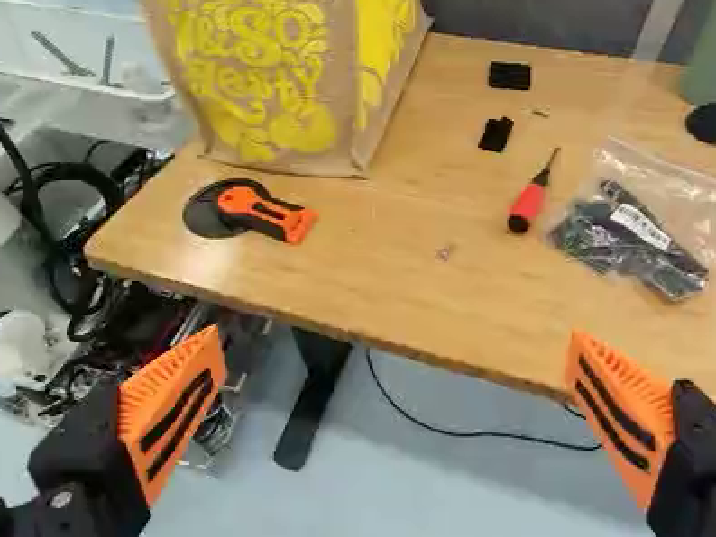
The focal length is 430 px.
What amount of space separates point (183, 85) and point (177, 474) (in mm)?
799

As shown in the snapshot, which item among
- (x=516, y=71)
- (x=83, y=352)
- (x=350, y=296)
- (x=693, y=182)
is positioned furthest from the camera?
(x=83, y=352)

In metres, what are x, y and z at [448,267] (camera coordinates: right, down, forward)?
(0.086, -0.001, 0.401)

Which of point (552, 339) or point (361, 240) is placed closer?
point (552, 339)

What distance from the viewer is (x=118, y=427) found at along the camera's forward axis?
12.7 centimetres

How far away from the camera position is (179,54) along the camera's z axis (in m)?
0.43

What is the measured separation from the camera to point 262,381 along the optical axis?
104.5cm

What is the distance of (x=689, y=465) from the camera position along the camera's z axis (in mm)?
105

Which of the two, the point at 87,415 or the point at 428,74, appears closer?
the point at 87,415

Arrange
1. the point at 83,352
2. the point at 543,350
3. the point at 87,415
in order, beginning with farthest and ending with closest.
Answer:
the point at 83,352 > the point at 543,350 > the point at 87,415

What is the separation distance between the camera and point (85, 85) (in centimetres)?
60.1

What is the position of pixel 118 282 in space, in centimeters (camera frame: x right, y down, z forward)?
(-38.0, 2.1, 72.4)

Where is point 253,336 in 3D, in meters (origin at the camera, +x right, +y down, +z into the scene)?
(-0.225, 0.147, 0.977)

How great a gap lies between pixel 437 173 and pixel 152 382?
0.40 metres

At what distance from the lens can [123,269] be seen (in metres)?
0.44

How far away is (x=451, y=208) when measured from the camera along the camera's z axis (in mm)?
450

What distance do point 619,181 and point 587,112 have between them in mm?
146

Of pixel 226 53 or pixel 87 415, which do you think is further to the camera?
pixel 226 53

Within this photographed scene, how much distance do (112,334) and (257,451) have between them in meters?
0.41

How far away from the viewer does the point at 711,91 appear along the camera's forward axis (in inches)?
20.64

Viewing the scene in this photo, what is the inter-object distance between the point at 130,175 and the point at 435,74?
1.876 ft

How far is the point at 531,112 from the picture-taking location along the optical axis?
0.55 metres

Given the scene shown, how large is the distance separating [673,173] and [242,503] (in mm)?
929
